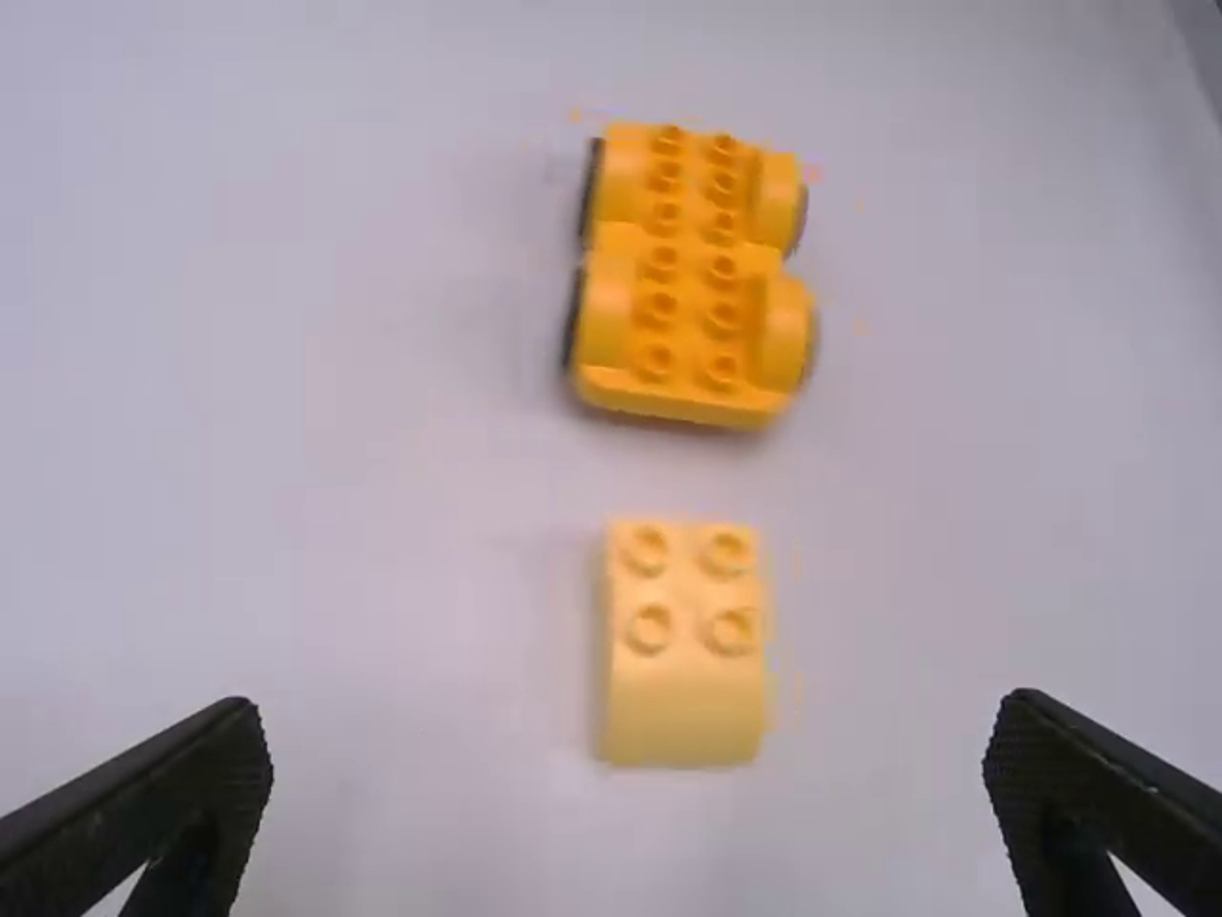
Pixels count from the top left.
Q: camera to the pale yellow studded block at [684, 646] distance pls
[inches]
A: ~5.6 inches
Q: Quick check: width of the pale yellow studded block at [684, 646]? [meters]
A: ~0.032 meters
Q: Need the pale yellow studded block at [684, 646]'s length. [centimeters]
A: ~4.9 centimeters
